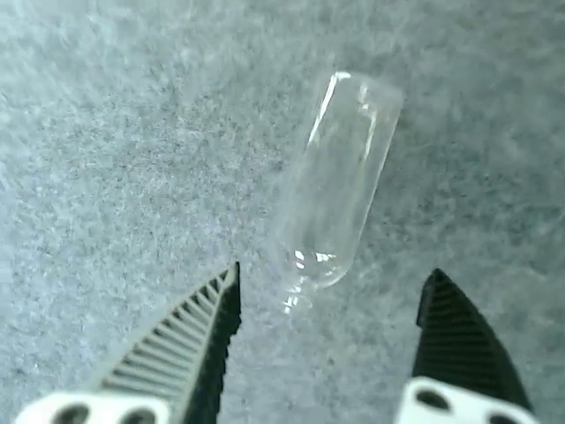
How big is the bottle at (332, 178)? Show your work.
True size ≈ 13.6 cm
Opposite edges: (290, 311), (365, 76)
Apparent size = sqrt((365 - 290)^2 + (311 - 76)^2) = 247 px
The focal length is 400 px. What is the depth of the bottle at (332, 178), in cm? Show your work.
Depth = focal length * true size / apparent size = 400 * 13.6 / 247 = 22.0 cm
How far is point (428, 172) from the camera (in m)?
0.209
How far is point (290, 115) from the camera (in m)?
0.227
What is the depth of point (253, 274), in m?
0.228
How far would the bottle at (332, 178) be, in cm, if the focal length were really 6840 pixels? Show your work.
Depth = focal length * true size / apparent size = 6840 * 13.6 / 247 = 376.6 cm
